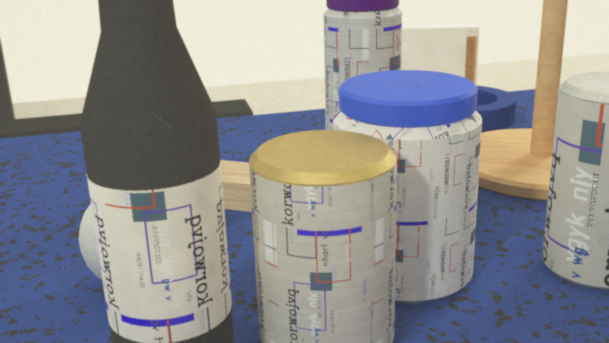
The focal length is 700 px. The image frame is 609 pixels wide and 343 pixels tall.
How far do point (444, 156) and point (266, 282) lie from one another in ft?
0.391

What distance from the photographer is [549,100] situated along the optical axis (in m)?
0.592

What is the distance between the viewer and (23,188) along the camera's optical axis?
618mm

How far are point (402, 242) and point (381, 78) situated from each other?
101 mm

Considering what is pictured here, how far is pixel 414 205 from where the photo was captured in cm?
39.0

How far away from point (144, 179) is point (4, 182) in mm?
399

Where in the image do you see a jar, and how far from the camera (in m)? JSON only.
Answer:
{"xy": [426, 171], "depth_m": 0.383}

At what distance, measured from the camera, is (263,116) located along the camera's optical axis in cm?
80.6

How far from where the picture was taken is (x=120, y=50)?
28.6 cm

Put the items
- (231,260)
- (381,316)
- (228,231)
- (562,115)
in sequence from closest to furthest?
(381,316)
(562,115)
(231,260)
(228,231)

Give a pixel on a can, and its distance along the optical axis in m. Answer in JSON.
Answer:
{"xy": [325, 237], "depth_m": 0.327}

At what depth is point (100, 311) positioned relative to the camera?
1.388 feet

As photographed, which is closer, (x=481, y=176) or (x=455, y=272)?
(x=455, y=272)

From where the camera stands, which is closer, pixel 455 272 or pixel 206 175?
pixel 206 175

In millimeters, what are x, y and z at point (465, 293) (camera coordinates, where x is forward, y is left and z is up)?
(429, -99, -75)

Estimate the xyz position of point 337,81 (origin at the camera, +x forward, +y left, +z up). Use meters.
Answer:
(0.667, -0.031, 0.086)

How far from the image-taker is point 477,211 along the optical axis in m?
0.542

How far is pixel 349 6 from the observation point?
0.638m

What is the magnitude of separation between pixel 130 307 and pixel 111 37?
120 mm
